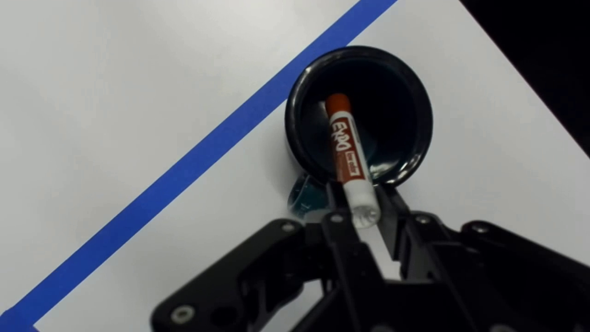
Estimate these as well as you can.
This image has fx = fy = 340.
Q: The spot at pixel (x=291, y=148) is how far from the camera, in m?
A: 0.231m
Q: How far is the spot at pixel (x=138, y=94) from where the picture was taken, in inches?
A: 12.3in
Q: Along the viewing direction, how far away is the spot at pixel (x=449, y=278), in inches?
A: 3.5in
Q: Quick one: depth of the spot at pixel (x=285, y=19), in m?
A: 0.321m
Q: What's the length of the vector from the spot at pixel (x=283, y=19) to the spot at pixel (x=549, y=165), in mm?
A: 302mm
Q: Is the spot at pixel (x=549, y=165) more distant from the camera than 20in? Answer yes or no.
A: No
